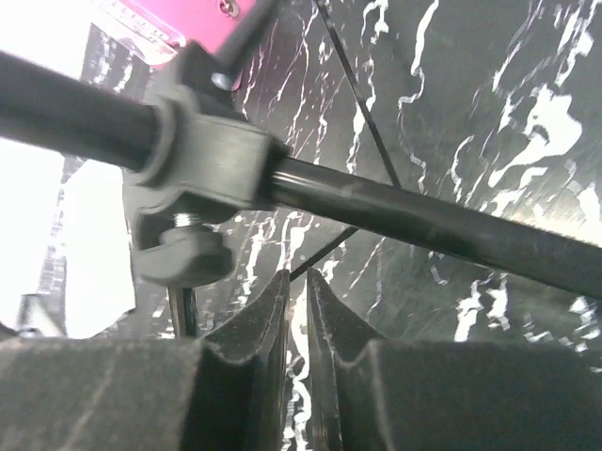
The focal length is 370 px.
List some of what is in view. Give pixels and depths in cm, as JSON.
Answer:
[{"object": "pole", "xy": [423, 221], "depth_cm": 9.0}]

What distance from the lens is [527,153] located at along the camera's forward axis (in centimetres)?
20.5

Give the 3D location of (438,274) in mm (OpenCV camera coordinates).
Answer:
(86, 28, 229)

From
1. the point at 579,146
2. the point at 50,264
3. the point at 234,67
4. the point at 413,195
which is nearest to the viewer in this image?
the point at 413,195

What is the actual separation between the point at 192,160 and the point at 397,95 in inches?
8.28

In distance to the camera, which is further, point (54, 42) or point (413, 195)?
point (54, 42)

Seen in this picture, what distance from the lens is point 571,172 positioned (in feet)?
0.626

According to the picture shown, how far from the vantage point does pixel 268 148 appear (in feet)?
0.293

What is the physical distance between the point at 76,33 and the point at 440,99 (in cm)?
84.5

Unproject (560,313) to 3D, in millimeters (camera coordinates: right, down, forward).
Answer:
(132, 43, 187)

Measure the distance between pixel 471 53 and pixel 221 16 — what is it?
0.812ft

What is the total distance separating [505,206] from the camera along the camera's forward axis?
8.25 inches

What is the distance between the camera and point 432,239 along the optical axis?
9.1 centimetres

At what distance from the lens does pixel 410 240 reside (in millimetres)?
93

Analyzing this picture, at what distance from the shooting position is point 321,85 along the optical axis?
0.313 m

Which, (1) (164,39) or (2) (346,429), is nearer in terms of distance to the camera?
(2) (346,429)

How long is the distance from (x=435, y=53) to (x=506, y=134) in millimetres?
79

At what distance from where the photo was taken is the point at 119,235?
1.740 ft
